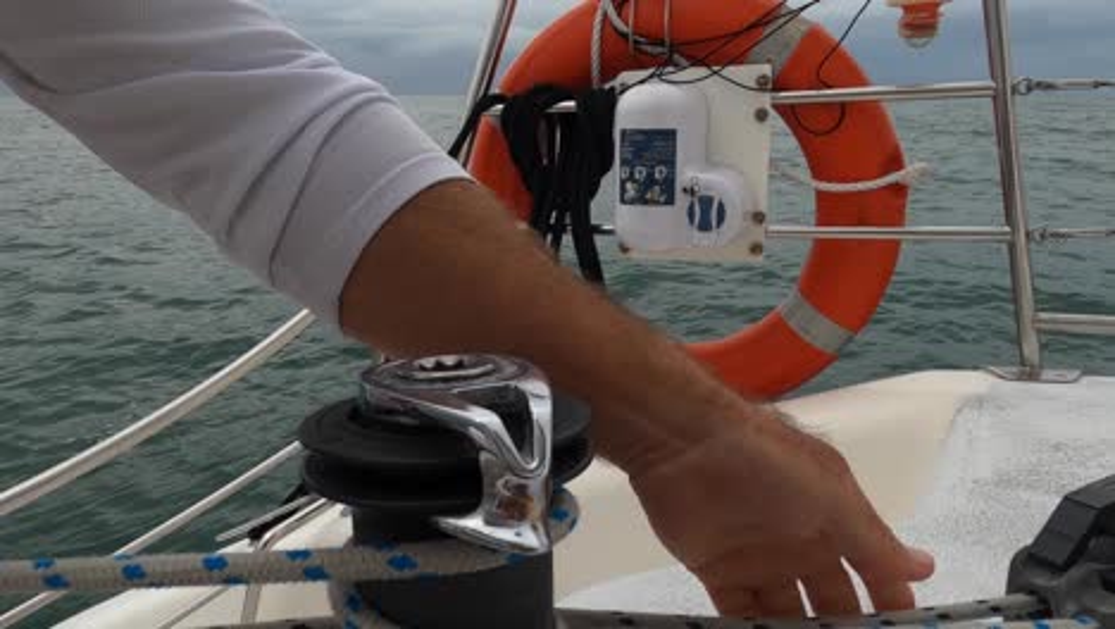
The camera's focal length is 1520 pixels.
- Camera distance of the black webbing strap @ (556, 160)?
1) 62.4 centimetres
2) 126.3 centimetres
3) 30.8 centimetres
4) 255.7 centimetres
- 4)
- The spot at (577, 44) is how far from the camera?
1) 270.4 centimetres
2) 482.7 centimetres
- 1)
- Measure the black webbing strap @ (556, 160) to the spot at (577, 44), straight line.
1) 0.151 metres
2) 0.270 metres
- 2)
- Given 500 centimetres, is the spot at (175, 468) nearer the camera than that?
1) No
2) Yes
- 2)
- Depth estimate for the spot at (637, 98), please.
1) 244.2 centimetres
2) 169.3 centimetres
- 1)
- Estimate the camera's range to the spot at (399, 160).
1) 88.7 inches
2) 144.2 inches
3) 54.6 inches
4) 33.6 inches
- 4)
